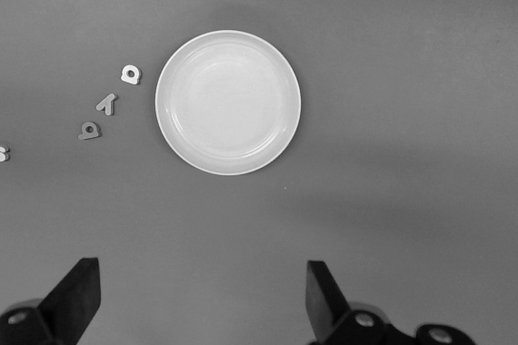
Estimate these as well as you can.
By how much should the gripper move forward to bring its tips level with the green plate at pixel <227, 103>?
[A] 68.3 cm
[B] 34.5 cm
B
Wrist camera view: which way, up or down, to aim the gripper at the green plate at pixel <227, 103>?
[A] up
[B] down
A
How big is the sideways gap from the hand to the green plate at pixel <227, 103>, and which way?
1.1 cm to the right
